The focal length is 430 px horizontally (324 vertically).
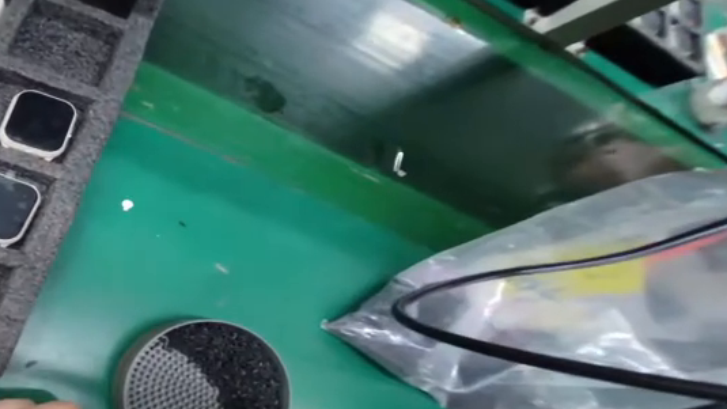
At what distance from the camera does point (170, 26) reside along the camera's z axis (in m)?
0.358

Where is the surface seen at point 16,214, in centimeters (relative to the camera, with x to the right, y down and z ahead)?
(-15.0, -0.2, 17.7)

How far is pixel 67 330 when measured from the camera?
0.692 ft

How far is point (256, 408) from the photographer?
0.269 meters

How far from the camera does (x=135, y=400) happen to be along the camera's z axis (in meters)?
0.218

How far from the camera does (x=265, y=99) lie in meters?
0.404

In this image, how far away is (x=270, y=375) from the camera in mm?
284

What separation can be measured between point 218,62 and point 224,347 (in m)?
0.293

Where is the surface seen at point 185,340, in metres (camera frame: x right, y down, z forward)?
(-0.085, 0.106, 0.253)

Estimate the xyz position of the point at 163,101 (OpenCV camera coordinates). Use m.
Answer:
(-0.126, -0.109, 0.330)

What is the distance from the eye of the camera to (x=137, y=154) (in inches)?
11.40

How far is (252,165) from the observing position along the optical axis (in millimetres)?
364

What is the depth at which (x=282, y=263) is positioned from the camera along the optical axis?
350mm

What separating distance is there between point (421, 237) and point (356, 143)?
121mm
